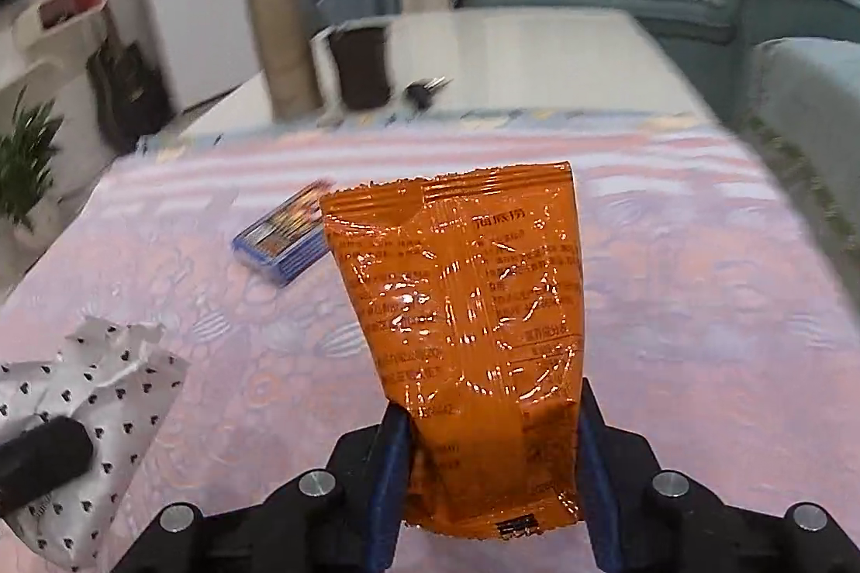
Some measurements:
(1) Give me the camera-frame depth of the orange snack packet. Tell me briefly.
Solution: Roughly 4.1 in from the viewpoint.
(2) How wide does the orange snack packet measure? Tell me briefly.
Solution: Around 1.9 in, I'd say.
